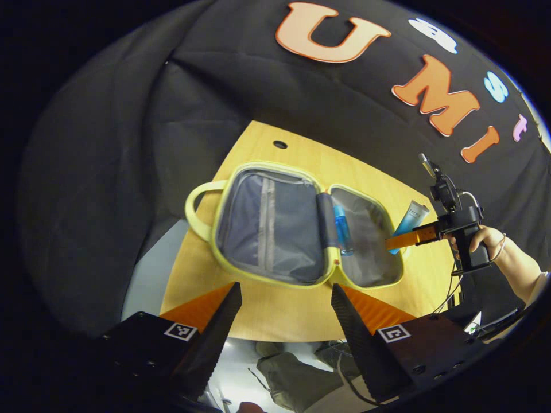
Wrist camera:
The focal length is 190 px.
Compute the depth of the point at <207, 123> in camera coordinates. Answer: 26.6 inches
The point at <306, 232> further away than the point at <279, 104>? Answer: nope
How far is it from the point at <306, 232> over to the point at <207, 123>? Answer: 25.9 inches
